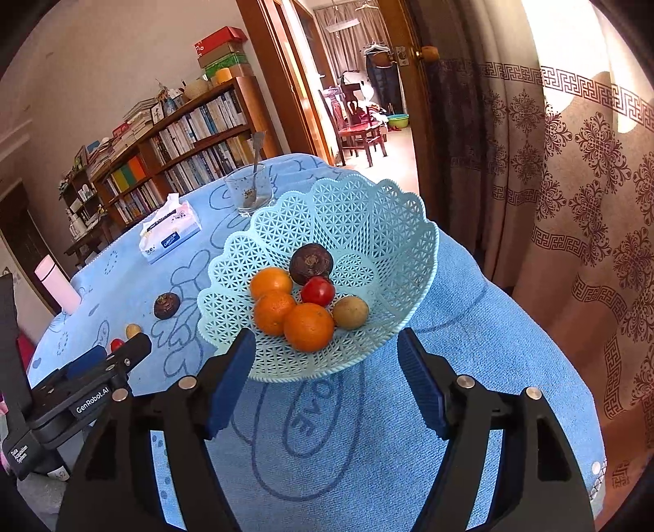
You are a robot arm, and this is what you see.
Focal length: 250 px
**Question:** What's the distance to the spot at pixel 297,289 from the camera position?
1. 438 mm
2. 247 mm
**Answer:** 2.

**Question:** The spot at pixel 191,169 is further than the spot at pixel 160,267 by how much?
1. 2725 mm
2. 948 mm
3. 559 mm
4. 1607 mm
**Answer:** 2.

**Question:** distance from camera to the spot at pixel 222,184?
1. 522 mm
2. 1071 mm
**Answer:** 1.

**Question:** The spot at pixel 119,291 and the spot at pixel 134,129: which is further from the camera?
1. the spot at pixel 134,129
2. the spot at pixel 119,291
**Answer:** 1.

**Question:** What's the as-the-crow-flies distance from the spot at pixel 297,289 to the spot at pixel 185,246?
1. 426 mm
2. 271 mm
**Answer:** 2.

